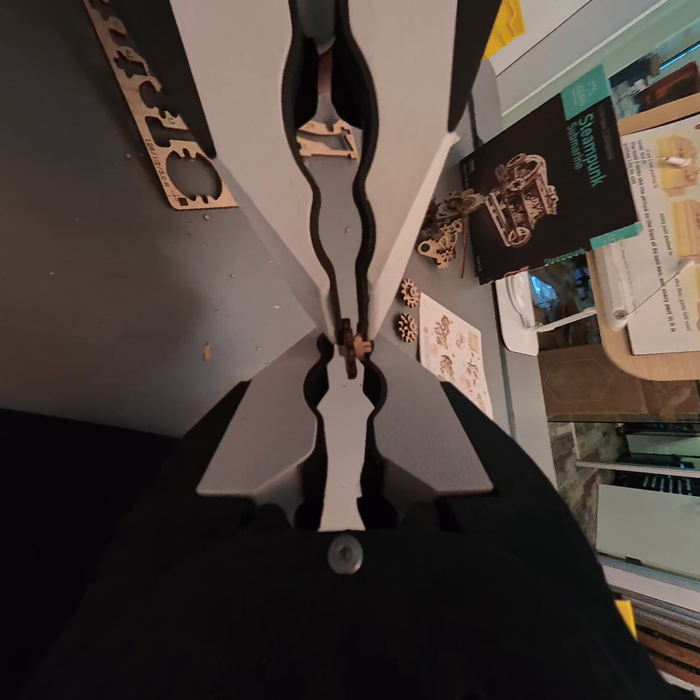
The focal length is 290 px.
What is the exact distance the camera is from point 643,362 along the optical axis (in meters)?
0.343

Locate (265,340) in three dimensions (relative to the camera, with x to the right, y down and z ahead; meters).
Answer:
(-0.055, -0.006, 0.191)

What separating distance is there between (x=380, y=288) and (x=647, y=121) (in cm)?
53.8

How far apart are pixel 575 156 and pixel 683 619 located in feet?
16.058

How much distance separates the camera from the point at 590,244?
329 mm

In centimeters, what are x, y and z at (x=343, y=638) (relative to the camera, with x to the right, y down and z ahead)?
(-0.1, 4.1, 4.1)

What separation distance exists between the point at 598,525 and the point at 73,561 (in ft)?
15.466

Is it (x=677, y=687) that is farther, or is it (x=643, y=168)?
(x=677, y=687)

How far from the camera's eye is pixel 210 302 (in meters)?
0.171

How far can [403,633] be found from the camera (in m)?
0.042

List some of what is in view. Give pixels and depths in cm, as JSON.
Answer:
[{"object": "instruction leaflet", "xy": [454, 352], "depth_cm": 34.7}, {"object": "dark box", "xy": [545, 189], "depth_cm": 36.3}, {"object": "peg", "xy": [361, 345], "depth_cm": 10.6}, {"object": "cut-out wooden sheet", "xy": [166, 125], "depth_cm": 16.1}, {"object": "small dark wooden gear", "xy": [348, 363], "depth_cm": 10.4}, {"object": "half-built model", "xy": [443, 231], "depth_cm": 29.8}]

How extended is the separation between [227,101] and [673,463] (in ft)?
23.156

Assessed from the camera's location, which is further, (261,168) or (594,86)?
(594,86)

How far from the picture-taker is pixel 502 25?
406 millimetres

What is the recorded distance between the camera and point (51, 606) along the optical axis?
101 mm

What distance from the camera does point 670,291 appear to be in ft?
1.110

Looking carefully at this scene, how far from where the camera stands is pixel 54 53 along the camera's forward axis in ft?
0.458
